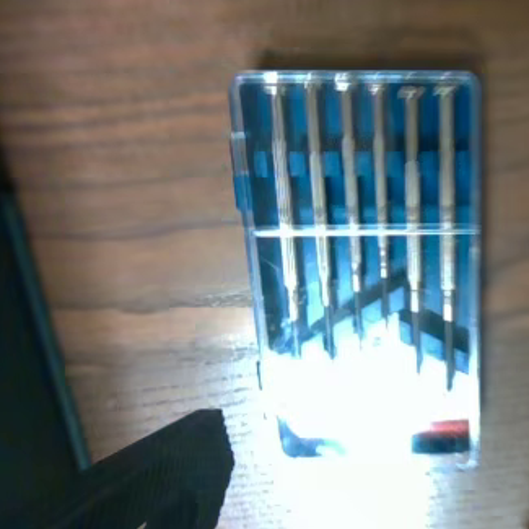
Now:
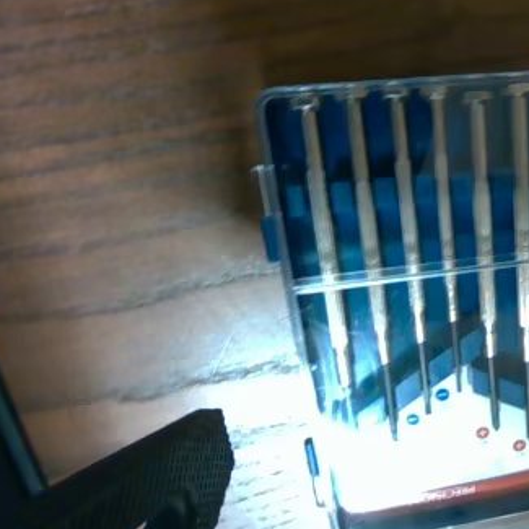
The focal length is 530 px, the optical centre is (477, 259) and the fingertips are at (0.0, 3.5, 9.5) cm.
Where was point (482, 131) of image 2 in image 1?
[415, 120]
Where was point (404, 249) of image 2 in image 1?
[346, 211]
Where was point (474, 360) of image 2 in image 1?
[400, 312]
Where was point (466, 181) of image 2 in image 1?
[398, 160]
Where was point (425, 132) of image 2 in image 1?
[368, 118]
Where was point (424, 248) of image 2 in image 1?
[362, 211]
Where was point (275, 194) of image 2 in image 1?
[245, 157]
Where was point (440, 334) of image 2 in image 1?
[373, 286]
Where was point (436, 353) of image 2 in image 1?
[368, 302]
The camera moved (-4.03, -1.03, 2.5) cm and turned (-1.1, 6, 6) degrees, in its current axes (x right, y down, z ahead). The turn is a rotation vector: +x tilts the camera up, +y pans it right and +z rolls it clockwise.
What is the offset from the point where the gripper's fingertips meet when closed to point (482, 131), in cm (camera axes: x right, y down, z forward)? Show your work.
Match in image 1: (415, 120)
Lens distortion: small
Corrected for the turn = (415, 120) rotated by (1.1, -6, -6) degrees = (342, 117)
Shift in x = 342 - 482 = -140 px
Pixels from centre = 342 - 477 = -135 px
Depth = (focal length * move right - pixels from centre * move ahead) / shift = (530 * (-4.03) - (-135) * 2.5) / (-140) = (-2135.9 - (-337.5)) / (-140) = -1798.4 / (-140) = 12.8 cm
Right of the camera = (x - centre x) * depth / focal length = (482 - 477) * 12.8 / 530 = 0.1 cm
Down from the camera = (y - centre y) * depth / focal length = (131 - 259) * 12.8 / 530 = -3.1 cm
Offset = (right, down, depth) - fingertips = (0.1, -3.1, 12.8) - (0.0, 3.5, 9.5) = (0.1, -6.6, 3.3) cm
Would closing now pinch that exact spot? no
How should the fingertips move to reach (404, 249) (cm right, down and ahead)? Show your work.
Match in image 1: (346, 211)
Lens distortion: small
Corrected for the turn = (346, 211) rotated by (1.1, -6, -6) degrees = (280, 216)
Shift in x = 280 - 404 = -124 px
Pixels from centre = 280 - 477 = -197 px
Depth = (focal length * move right - pixels from centre * move ahead) / shift = (530 * (-4.03) - (-197) * 2.5) / (-124) = (-2135.9 - (-492.5)) / (-124) = -1643.4 / (-124) = 13.3 cm
Right of the camera = (x - centre x) * depth / focal length = (404 - 477) * 13.3 / 530 = -1.8 cm
Down from the camera = (y - centre y) * depth / focal length = (249 - 259) * 13.3 / 530 = -0.3 cm
Offset = (right, down, depth) - fingertips = (-1.8, -0.3, 13.3) - (0.0, 3.5, 9.5) = (-1.8, -3.8, 3.8) cm
Would closing now pinch that exact spot? no
